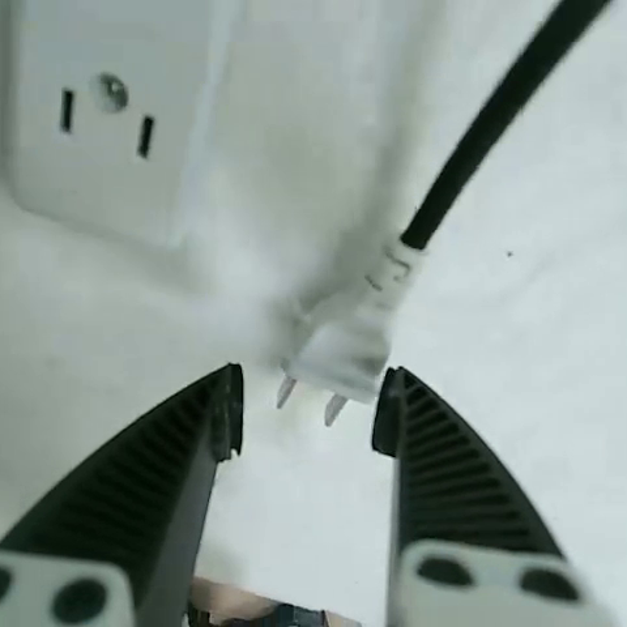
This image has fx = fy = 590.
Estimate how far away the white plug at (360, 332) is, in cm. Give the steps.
Actual span: about 1.8 cm
Opposite edges: (308, 315), (391, 342)
Span in the image = sqrt((391 - 308)^2 + (342 - 315)^2) = 87 px
Distance from the camera = focal length * actual span / span in the image = 590 * 1.8 / 87 = 12.2 cm
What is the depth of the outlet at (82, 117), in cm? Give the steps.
Actual span: about 3.0 cm
Opposite edges: (11, 115), (211, 122)
Span in the image = sqrt((211 - 11)^2 + (122 - 115)^2) = 200 px
Distance from the camera = focal length * actual span / span in the image = 590 * 3.0 / 200 = 8.8 cm
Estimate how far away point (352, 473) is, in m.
0.166
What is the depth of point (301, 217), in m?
0.118
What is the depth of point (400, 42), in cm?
9.8
